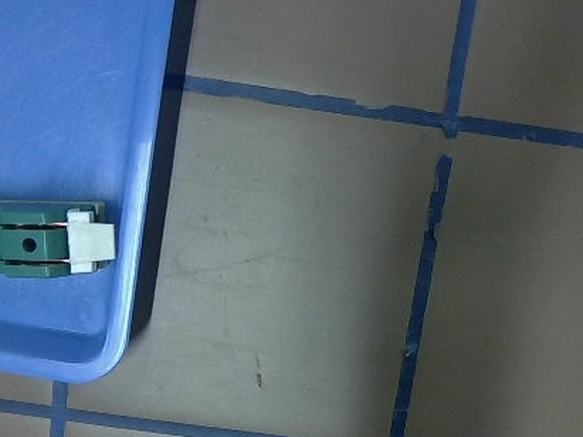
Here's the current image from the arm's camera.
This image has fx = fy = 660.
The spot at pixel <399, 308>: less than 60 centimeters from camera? yes
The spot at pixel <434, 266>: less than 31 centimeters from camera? no
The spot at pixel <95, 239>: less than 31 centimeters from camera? no
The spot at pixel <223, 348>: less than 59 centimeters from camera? yes
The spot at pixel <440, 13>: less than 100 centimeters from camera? yes
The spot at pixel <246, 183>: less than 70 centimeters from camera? yes
